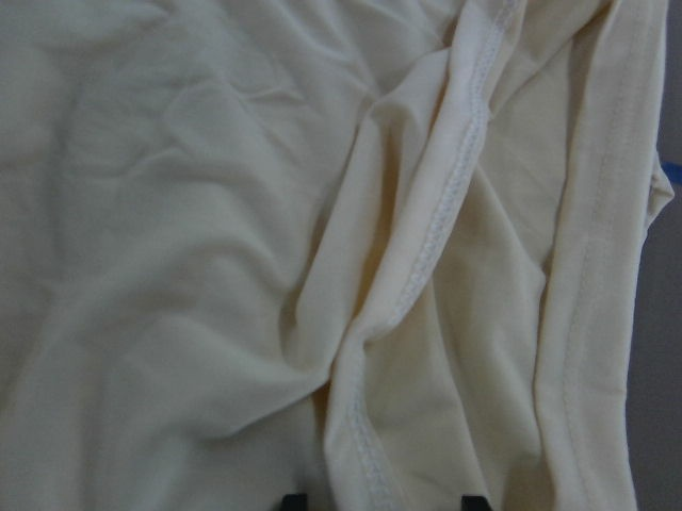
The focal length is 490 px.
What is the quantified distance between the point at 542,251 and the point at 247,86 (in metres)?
0.134

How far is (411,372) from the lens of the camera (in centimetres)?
17.4

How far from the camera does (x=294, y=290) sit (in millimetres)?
169

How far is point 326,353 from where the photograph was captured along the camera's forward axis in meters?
0.159

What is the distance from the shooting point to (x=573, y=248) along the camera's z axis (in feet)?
0.652

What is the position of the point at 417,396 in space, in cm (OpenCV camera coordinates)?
(2.6, 5.0, 17.3)

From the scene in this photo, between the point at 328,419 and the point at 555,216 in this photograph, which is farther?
the point at 555,216

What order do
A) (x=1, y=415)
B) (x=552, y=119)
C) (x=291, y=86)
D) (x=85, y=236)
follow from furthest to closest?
(x=552, y=119) > (x=291, y=86) > (x=85, y=236) > (x=1, y=415)

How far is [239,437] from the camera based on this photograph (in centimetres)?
15.3

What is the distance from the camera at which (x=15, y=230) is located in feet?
0.513

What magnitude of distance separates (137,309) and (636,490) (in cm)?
19.4

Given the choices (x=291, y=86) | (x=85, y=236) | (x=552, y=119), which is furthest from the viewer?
(x=552, y=119)

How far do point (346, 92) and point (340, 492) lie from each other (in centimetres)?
14.6

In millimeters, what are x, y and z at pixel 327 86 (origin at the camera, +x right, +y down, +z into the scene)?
(-6, -67, 196)

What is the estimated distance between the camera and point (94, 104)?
0.578ft

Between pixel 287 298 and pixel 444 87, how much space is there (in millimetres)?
105

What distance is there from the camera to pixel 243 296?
0.165 metres

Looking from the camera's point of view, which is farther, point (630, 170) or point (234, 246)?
point (630, 170)

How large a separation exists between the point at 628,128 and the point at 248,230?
0.539 ft

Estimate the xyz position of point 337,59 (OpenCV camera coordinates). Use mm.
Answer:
(-2, -78, 198)

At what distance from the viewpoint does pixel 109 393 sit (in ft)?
0.475

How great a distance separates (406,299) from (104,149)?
0.117 metres

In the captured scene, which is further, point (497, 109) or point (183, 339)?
point (497, 109)
